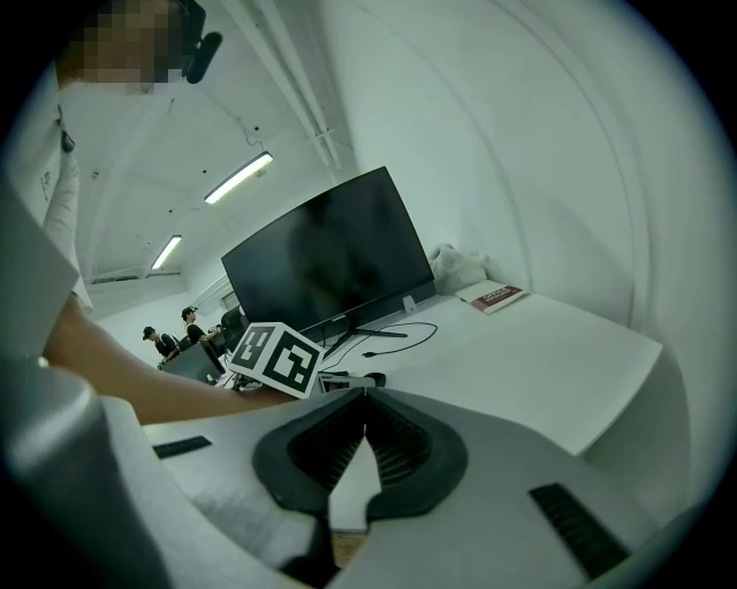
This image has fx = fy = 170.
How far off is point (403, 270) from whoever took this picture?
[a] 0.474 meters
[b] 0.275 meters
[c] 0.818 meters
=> [a]
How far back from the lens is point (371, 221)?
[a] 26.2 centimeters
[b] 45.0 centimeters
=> [b]
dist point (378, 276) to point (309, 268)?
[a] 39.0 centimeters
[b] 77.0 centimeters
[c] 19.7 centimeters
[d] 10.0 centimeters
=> [c]
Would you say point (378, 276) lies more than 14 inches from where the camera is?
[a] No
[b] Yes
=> [b]
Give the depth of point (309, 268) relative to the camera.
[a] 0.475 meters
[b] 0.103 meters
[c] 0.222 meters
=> [a]
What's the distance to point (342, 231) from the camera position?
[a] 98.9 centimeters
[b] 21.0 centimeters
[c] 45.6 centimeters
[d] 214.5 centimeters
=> [c]
